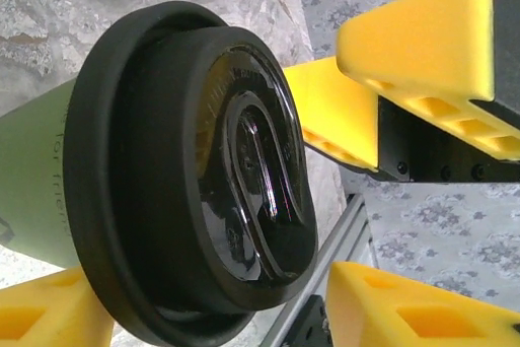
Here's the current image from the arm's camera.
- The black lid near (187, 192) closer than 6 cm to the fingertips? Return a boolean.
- true
